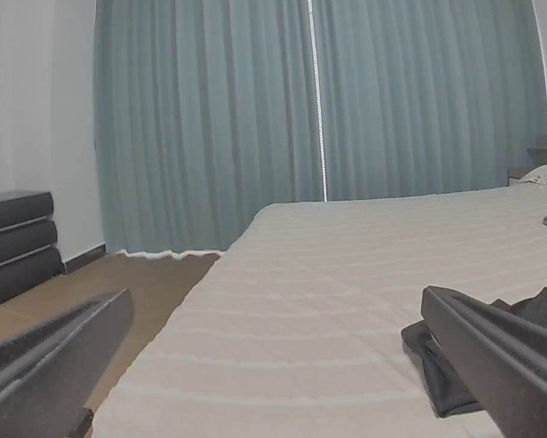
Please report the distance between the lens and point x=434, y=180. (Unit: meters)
Looks like 1.88 m.

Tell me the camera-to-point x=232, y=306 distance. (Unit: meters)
Roughly 0.66 m from the viewpoint.

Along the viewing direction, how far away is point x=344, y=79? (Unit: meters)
It's about 1.79 m away.

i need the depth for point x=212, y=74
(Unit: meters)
Estimated at 1.87 m.

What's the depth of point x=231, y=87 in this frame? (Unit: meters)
Maybe 1.88 m.

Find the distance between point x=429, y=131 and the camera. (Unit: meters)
Close to 1.81 m.

